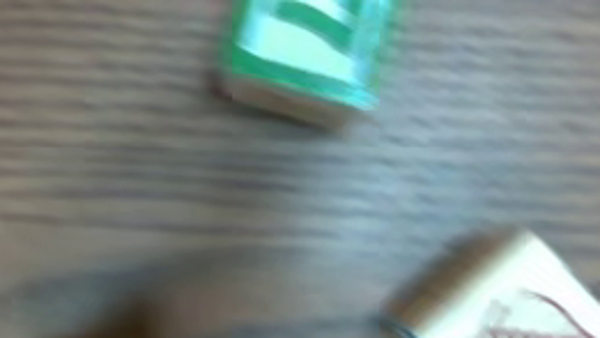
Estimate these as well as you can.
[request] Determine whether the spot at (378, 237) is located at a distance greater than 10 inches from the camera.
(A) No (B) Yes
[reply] A
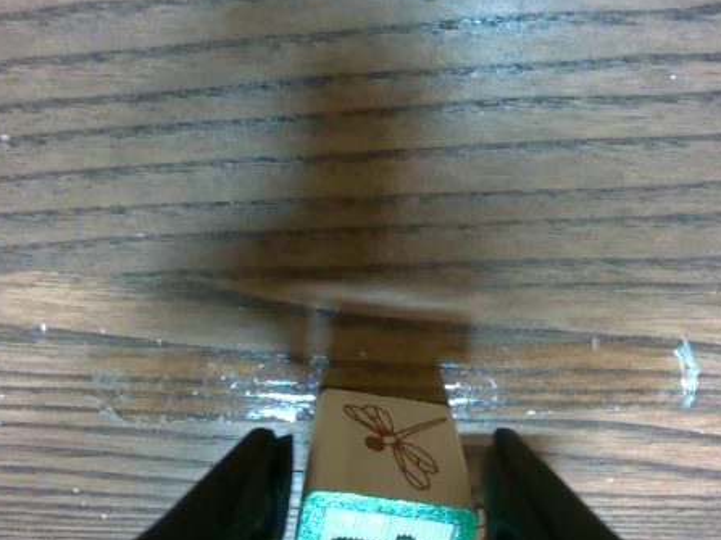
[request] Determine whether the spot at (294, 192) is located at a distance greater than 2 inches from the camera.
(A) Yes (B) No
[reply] A
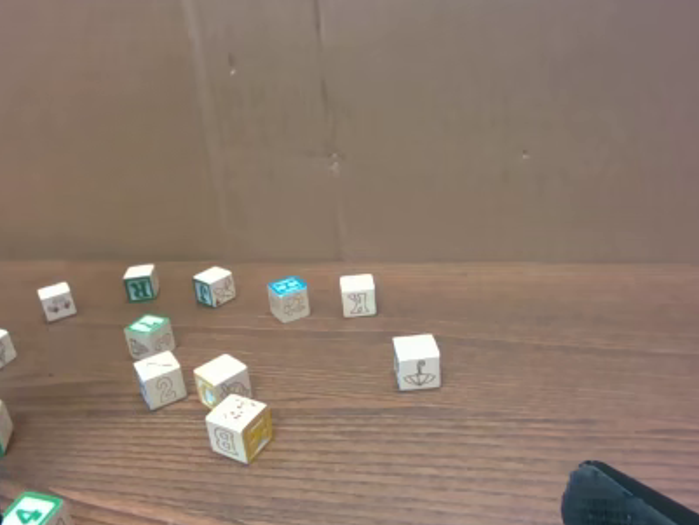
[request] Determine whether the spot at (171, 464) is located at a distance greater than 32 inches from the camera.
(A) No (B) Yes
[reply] A
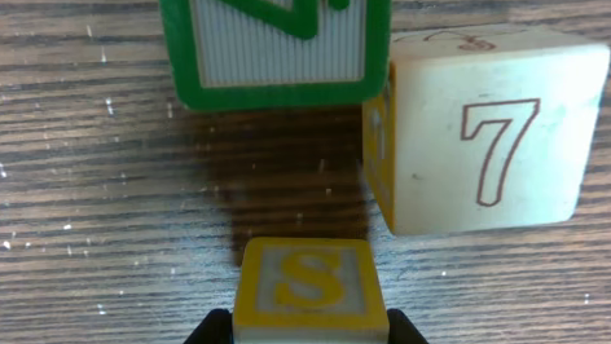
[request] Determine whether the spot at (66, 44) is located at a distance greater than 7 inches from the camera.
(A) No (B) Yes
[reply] A
